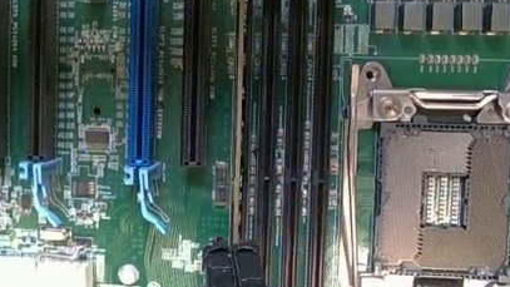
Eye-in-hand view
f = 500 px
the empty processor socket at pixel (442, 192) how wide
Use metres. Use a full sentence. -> The span of the empty processor socket at pixel (442, 192) from edge to edge is 0.047 metres.
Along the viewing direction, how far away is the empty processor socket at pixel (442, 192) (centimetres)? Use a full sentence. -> Along the camera's viewing axis, the empty processor socket at pixel (442, 192) is 18.6 centimetres out.
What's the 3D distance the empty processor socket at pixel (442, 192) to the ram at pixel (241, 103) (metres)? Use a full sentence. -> The empty processor socket at pixel (442, 192) and the ram at pixel (241, 103) are 0.083 metres apart.
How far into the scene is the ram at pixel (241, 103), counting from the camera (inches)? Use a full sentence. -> The estimated depth of the ram at pixel (241, 103) from the camera is 7.5 inches.
